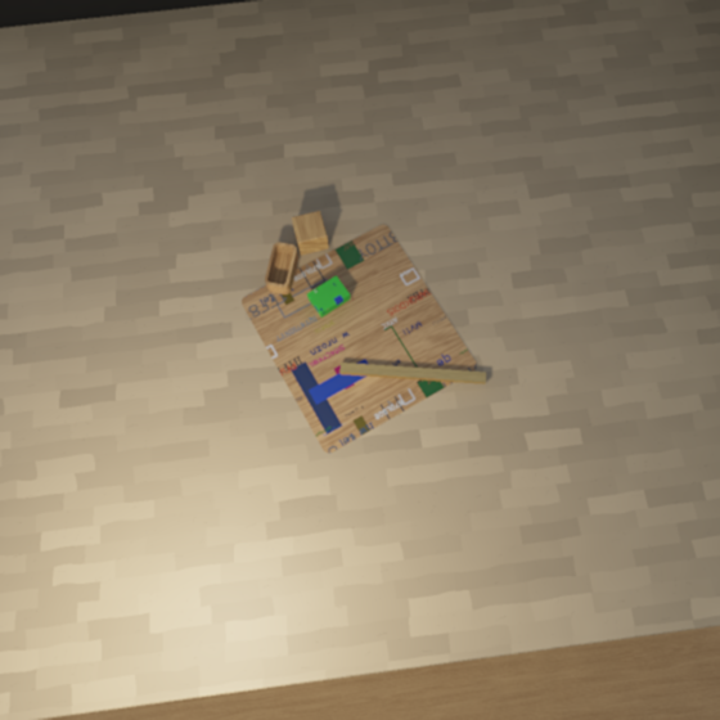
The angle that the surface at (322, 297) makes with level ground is 1°.
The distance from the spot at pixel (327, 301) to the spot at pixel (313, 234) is 0.11 meters.
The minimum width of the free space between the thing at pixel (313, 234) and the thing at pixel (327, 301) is 0.06 meters.
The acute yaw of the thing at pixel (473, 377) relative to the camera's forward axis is 85°.
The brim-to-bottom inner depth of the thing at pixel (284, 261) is 0.03 meters.
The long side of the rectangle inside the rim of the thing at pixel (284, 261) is 0.06 meters.
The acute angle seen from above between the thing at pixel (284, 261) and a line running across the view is 79°.
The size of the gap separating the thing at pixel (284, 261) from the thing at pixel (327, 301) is 0.03 meters.
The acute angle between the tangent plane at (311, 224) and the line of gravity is 90°.
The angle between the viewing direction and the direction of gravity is 15°.
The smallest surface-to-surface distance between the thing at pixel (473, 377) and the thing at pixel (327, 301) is 0.08 meters.
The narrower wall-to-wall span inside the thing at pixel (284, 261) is 0.03 meters.
